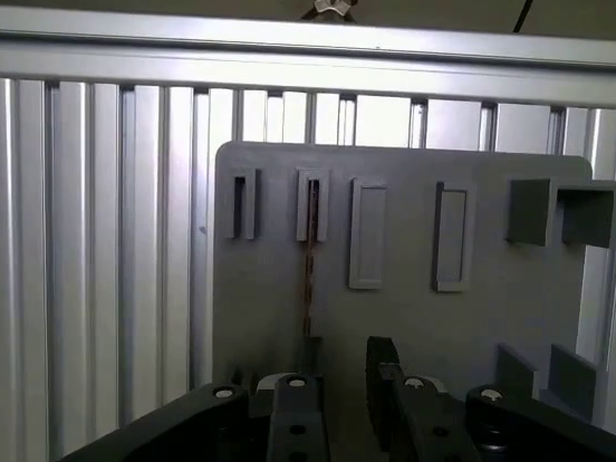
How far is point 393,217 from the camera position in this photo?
9.33 inches

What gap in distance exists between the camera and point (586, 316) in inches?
9.98

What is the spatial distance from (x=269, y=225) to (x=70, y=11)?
0.153m

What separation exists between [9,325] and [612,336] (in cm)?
34.6

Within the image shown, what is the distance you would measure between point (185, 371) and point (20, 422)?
0.100 meters

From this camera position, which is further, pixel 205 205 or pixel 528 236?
pixel 205 205

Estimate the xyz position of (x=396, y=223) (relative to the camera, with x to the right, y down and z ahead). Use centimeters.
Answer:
(4.8, -0.4, 23.7)

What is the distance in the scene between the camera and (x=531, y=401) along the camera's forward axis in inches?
4.08

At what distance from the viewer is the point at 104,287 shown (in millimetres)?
245

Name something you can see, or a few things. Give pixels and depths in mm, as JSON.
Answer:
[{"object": "matte grey fixture plate", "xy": [511, 308], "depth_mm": 245}]

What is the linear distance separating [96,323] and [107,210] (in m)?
0.064

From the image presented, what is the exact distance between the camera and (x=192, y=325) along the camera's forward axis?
0.249 metres

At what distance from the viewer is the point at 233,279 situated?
0.238m

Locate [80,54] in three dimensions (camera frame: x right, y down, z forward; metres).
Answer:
(-0.121, -0.094, 0.234)

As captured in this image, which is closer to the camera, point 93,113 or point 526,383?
point 526,383

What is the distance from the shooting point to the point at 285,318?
0.240 meters

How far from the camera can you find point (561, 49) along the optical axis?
0.789 ft

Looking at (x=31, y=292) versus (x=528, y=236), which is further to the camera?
(x=31, y=292)
